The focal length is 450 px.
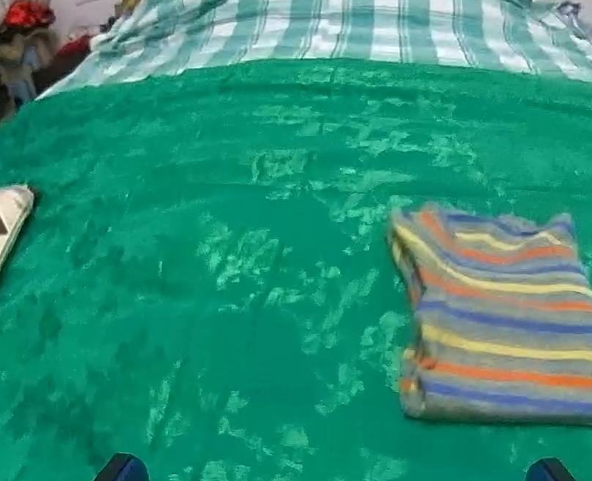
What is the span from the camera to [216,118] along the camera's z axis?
713mm

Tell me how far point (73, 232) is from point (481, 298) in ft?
1.55

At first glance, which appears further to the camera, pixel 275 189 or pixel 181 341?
pixel 275 189

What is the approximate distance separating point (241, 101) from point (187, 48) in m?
0.54

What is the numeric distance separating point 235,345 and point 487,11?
1.30 m

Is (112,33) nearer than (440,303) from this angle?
No

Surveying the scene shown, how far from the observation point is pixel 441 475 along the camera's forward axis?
10.79 inches

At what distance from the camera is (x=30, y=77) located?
1.61 m

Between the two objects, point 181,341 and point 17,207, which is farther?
point 17,207

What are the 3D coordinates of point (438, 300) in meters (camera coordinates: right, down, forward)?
(0.116, 0.047, 0.353)

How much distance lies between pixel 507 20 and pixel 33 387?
4.815 feet

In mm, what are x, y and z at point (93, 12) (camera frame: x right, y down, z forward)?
(-849, -995, 1595)

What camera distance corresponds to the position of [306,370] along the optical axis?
1.152 feet

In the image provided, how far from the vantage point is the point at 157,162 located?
0.62 m

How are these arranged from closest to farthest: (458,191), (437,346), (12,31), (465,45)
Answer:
1. (437,346)
2. (458,191)
3. (465,45)
4. (12,31)

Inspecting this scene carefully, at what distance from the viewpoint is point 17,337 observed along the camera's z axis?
1.333ft

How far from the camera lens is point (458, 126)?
64.6cm

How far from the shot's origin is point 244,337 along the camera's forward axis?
37.9cm

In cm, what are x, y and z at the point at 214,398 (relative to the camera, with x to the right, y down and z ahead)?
(-6.6, 12.3, 33.8)

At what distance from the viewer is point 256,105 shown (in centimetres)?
73.8

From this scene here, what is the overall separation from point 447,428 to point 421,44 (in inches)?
38.17

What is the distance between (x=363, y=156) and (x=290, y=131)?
126 millimetres

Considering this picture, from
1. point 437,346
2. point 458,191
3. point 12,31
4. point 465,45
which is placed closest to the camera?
point 437,346
